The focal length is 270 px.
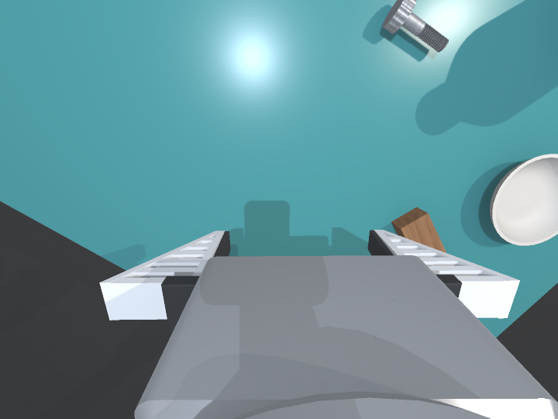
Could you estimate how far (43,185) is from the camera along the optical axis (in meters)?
0.23

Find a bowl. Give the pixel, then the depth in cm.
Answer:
(528, 202), 26.1 cm

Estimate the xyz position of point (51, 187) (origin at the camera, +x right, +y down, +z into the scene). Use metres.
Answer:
(-0.191, -0.019, 0.230)

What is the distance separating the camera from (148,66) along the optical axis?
0.684ft

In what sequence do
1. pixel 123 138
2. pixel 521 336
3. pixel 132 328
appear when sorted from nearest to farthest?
pixel 123 138, pixel 132 328, pixel 521 336

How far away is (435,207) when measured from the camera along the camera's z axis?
0.854ft

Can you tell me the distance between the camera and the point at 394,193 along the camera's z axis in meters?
0.25

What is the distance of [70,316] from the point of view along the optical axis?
1.06 meters

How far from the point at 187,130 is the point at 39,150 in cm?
12.0

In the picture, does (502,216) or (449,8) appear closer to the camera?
(449,8)

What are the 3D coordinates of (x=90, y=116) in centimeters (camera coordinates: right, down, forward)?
(-14.9, -7.4, 21.6)

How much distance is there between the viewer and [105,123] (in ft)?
0.72

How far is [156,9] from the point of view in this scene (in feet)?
0.65

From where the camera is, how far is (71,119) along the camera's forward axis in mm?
216

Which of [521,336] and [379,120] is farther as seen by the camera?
[521,336]

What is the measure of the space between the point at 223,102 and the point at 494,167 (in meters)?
0.25

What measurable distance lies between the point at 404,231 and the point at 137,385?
1393mm

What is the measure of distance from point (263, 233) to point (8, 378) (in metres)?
1.55

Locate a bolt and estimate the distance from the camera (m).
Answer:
(413, 24), 0.198 m
